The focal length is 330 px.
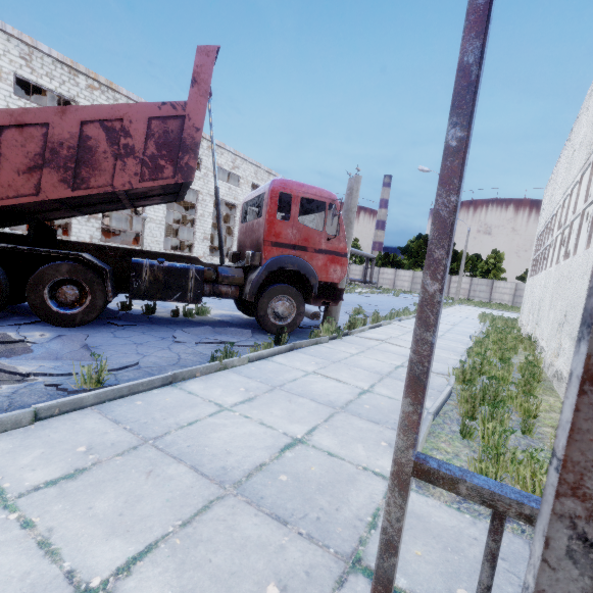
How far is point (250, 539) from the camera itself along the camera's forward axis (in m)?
2.04

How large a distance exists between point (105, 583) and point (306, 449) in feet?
5.98

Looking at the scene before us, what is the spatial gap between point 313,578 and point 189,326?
22.6ft

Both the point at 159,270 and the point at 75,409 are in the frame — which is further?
the point at 159,270

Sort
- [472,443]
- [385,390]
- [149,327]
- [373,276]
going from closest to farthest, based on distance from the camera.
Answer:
[472,443] < [385,390] < [149,327] < [373,276]

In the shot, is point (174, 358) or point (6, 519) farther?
point (174, 358)

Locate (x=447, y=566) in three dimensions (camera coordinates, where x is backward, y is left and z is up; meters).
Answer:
(-1.98, -0.95, -1.70)

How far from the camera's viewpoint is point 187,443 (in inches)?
119

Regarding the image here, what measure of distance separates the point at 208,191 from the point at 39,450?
90.6 ft

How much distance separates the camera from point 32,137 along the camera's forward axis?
5.75m

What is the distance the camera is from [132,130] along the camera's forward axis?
20.5ft

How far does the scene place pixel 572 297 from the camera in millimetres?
6478

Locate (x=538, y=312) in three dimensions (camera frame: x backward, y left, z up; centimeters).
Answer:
(-1104, -840, -58)

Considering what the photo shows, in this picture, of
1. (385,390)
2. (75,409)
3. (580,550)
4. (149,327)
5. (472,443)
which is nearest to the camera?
(580,550)

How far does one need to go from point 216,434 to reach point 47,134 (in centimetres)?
600

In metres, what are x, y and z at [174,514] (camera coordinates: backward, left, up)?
(-2.18, 0.82, -1.46)

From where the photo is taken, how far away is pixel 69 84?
18.8 meters

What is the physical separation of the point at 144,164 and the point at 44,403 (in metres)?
4.83

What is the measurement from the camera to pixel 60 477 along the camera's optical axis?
7.95 feet

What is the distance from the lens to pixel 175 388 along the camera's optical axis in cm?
425

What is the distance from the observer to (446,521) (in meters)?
2.38

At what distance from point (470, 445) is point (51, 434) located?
4220 millimetres

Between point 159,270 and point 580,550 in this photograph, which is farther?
point 159,270
